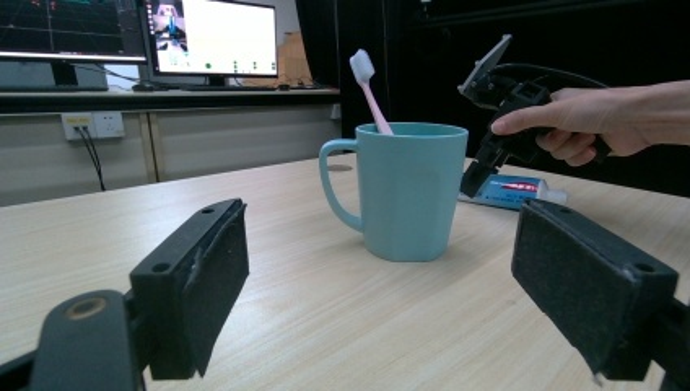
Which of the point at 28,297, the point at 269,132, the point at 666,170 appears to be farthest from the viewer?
the point at 269,132

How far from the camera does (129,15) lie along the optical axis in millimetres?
1486

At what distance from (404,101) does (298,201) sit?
1332 millimetres

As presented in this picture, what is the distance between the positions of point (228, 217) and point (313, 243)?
0.728 ft

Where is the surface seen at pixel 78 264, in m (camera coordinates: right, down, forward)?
(-0.205, 0.053, 0.270)

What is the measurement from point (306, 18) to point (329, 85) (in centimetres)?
38.7

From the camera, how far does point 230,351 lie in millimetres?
187

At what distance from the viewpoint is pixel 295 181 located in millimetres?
503

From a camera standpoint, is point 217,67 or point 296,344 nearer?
point 296,344

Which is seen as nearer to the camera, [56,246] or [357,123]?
[56,246]

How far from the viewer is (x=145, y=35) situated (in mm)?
1529

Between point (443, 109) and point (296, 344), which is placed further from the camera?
point (443, 109)

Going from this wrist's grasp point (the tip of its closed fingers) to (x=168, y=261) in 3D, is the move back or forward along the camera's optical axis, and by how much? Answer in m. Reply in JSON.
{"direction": "back", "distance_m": 0.046}

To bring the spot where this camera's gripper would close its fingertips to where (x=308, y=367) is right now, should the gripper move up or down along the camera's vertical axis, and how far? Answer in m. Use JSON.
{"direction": "down", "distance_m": 0.079}

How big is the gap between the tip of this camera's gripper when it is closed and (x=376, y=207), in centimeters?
15.8

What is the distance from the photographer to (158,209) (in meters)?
0.390

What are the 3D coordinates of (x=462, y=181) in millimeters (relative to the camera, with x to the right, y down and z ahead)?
(134, -16, 403)

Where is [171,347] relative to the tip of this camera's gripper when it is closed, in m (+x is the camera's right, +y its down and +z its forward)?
(-0.043, 0.022, -0.046)

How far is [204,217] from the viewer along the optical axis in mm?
88

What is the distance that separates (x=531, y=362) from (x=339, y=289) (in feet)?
0.393

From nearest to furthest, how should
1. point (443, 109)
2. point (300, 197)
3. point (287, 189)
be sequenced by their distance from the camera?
point (300, 197) → point (287, 189) → point (443, 109)

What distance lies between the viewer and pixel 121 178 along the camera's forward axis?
1305 millimetres

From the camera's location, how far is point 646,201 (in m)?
0.429

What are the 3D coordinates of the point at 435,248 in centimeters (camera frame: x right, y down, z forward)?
(7.1, 4.2, 28.0)

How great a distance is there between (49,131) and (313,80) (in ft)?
4.473

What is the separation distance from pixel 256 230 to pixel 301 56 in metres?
2.238

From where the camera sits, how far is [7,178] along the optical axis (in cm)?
107.8
